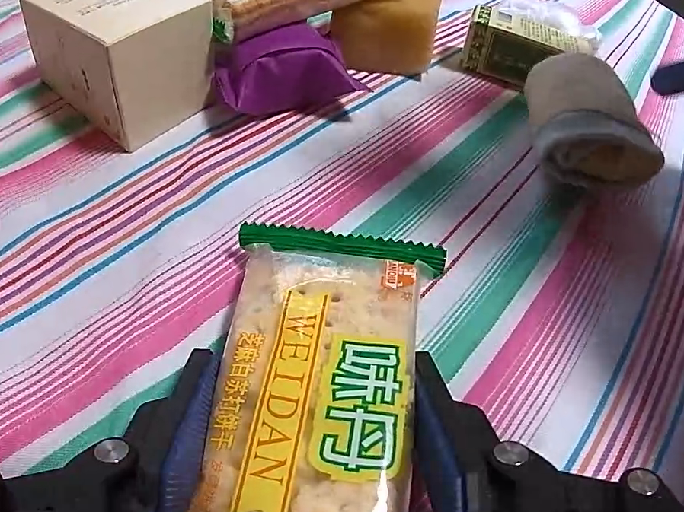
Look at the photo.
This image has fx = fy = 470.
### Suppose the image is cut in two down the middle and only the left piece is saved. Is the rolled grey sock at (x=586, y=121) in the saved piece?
no

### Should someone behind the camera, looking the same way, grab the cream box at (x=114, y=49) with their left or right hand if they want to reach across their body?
right

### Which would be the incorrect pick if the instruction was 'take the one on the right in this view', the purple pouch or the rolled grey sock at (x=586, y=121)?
the purple pouch

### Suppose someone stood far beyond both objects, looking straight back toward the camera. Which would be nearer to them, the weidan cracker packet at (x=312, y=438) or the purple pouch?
the purple pouch

